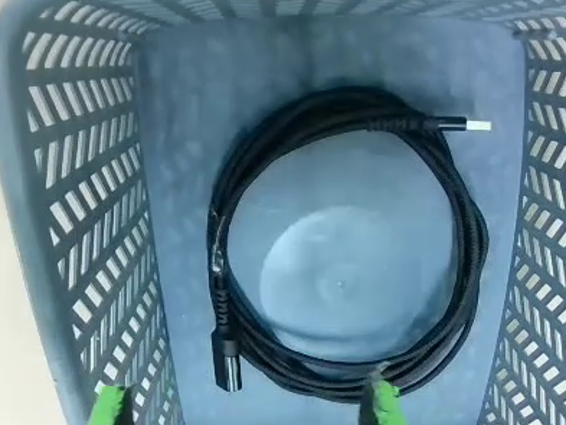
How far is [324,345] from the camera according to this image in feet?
0.99

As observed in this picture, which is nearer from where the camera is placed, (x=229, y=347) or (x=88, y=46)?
(x=88, y=46)

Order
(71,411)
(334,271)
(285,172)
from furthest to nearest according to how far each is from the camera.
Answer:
1. (334,271)
2. (285,172)
3. (71,411)

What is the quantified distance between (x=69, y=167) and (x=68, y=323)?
5.3 cm

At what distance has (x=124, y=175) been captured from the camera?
0.752 ft

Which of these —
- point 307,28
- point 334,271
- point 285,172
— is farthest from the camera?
point 334,271

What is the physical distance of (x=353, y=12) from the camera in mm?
232

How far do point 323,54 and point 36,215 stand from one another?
15.9 centimetres

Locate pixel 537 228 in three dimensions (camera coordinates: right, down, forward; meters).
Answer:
(0.136, 0.006, 0.255)

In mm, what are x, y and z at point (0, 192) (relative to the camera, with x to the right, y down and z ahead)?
(-160, -14, 267)

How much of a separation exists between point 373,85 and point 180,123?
0.10 m

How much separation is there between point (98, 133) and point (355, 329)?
7.27 inches

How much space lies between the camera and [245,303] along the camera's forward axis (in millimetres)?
291

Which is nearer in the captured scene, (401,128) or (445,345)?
(401,128)

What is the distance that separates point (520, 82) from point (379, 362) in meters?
0.18

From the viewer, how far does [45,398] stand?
1.034ft

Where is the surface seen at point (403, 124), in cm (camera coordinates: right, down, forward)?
(5.7, -4.2, 24.0)

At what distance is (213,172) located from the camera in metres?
0.26

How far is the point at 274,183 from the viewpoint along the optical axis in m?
0.27

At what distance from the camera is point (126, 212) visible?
0.755 feet

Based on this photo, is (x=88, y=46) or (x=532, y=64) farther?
(x=532, y=64)

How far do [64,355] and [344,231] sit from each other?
0.17 m

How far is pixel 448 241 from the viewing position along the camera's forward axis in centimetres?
28.3
